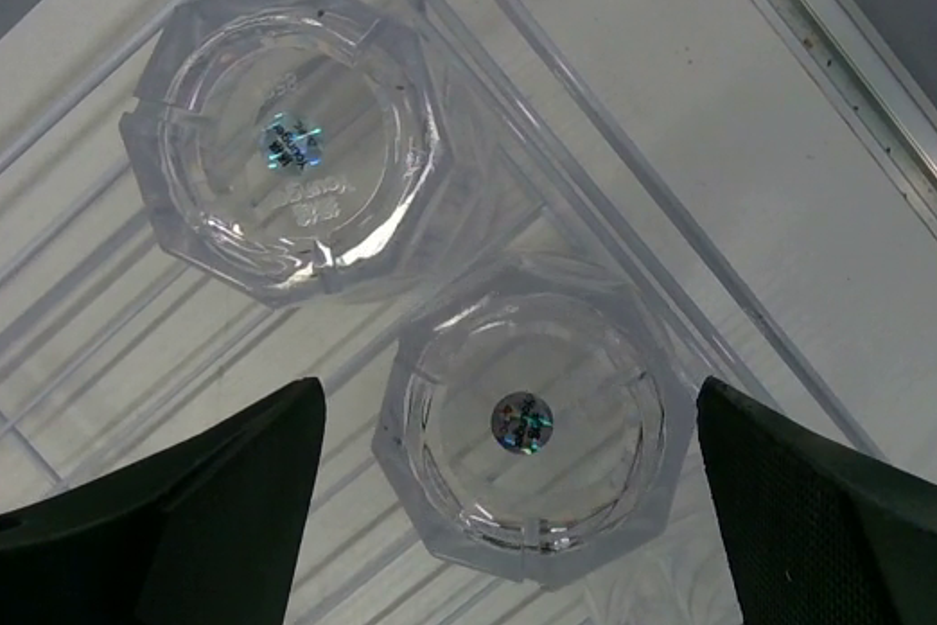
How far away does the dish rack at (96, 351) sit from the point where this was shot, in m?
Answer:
0.258 m.
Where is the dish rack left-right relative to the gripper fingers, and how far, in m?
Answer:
Left 0.152 m.
